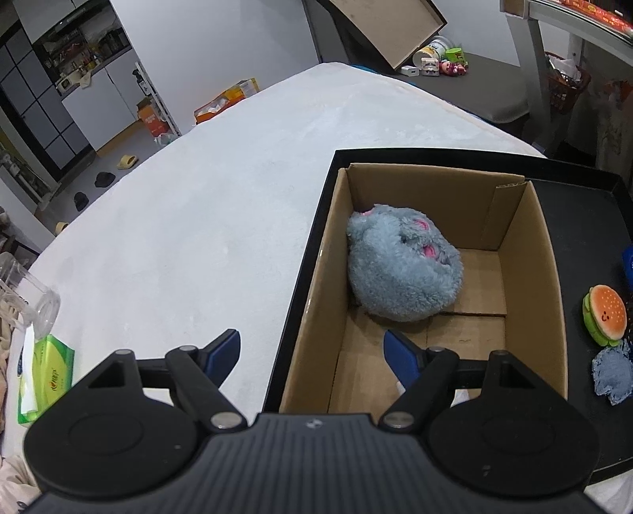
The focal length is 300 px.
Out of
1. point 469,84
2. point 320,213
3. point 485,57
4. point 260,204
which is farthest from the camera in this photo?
point 485,57

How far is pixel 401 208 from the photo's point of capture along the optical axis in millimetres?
215

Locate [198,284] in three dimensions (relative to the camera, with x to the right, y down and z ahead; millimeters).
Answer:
(-133, 22, 324)

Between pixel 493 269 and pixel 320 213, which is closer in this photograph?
pixel 493 269

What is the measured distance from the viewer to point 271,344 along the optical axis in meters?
0.260

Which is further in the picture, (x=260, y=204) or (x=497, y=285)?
(x=260, y=204)

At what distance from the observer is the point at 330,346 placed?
8.02 inches

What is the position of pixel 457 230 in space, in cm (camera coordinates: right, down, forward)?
(13.0, -3.1, 23.9)

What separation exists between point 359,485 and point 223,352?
86 millimetres

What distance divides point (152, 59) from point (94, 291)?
50.46 inches

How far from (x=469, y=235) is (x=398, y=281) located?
108 millimetres

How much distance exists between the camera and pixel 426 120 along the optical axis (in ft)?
1.294

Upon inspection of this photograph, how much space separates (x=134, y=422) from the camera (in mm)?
51

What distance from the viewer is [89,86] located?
1548 mm

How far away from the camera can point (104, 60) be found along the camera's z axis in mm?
1591

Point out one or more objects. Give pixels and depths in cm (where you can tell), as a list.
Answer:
- burger toy (605, 314)
- cardboard box (526, 253): 17.8 cm
- grey plush toy (400, 269): 18.7 cm

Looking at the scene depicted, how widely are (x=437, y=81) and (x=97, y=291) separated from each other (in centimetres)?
80.6

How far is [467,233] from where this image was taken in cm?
23.8
